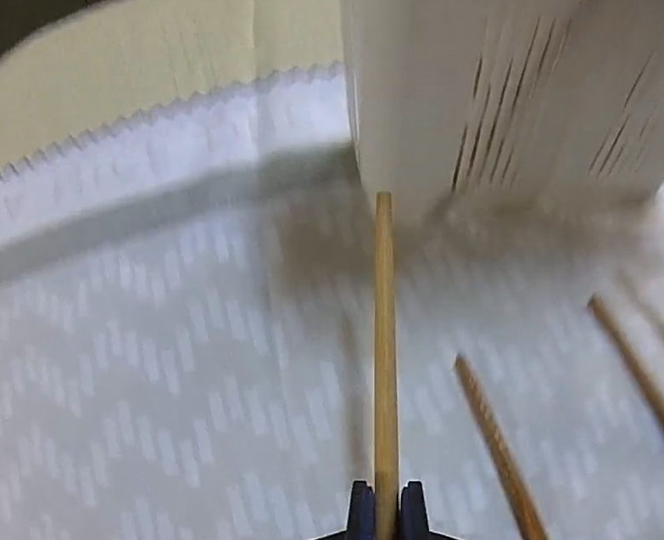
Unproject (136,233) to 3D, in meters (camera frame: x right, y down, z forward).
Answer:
(-0.082, -0.018, 0.211)

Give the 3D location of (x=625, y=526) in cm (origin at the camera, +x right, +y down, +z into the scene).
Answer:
(9.9, 8.3, 14.0)

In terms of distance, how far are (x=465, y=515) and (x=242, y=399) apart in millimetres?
84

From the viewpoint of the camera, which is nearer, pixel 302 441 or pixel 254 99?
pixel 302 441

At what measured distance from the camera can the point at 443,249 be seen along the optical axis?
0.20 meters

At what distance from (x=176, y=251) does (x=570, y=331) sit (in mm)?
155

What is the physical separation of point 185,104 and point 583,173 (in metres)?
0.19

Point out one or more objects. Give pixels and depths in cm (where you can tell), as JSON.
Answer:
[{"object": "white slotted utensil holder", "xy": [523, 26], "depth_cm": 11.9}, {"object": "wooden chopstick", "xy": [386, 341]}]

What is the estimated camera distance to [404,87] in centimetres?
13.8

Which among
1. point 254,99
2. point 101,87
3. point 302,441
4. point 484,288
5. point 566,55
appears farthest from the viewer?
point 101,87

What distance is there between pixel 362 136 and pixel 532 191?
0.07 meters

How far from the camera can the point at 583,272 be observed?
0.613ft

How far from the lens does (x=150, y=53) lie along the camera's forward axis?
0.28 m

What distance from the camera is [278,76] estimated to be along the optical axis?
25.1cm

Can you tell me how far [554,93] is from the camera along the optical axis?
0.14m

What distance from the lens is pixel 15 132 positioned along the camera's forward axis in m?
0.26

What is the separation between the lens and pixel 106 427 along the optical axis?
172 mm

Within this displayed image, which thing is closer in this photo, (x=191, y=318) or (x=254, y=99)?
(x=191, y=318)
